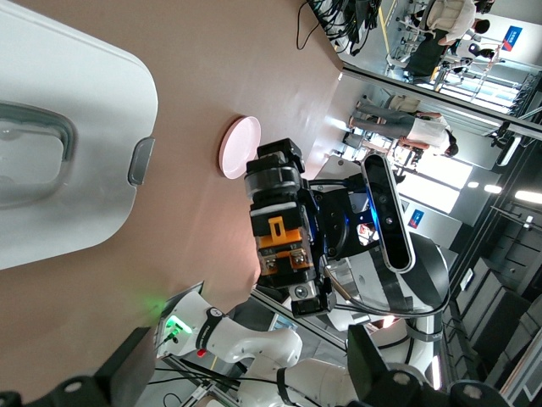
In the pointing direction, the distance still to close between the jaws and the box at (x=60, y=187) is 7.2 in.
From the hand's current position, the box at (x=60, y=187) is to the left.
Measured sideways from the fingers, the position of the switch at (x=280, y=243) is 0.6 in to the right.
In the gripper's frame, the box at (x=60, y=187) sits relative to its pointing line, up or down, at 2.6 in up.
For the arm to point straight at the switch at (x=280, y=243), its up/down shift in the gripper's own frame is 1.3 in up.
